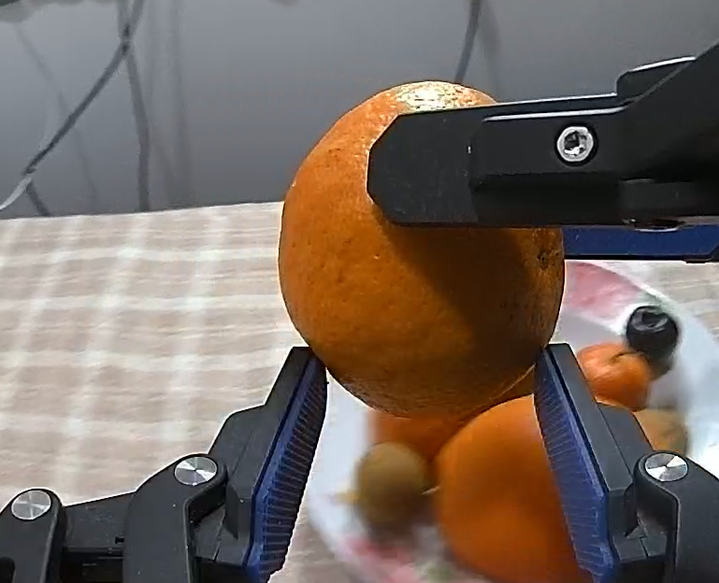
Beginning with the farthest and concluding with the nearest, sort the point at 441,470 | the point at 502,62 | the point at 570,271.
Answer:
the point at 502,62, the point at 570,271, the point at 441,470

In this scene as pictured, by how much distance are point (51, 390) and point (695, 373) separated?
11.47 inches

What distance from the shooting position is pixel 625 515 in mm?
71

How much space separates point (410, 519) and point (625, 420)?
0.344 feet

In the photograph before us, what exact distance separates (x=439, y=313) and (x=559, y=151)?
4.4cm

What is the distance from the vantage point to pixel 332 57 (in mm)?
439

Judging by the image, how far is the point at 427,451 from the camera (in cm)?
19.2

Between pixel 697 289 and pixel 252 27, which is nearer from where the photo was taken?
pixel 697 289

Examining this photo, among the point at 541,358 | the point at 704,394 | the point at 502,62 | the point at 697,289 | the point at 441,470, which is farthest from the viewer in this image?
the point at 502,62

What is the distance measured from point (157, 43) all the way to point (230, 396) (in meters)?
0.317

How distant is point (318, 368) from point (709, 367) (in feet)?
0.592

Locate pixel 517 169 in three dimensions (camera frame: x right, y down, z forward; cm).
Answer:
(2.2, -1.7, 7.6)

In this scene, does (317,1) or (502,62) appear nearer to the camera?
(317,1)

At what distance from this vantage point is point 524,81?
461 millimetres

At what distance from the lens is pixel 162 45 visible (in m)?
0.420

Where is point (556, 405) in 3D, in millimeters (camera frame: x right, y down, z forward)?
(36, 22, 102)

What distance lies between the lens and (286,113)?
18.52 inches

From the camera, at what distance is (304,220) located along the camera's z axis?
116mm

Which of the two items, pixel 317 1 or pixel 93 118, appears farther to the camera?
pixel 93 118

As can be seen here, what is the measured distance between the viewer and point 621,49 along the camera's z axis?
17.34 inches

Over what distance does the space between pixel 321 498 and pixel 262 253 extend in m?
0.168

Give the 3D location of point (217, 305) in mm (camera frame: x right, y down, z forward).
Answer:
(-73, 8, 289)

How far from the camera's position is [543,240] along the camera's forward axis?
4.36 inches
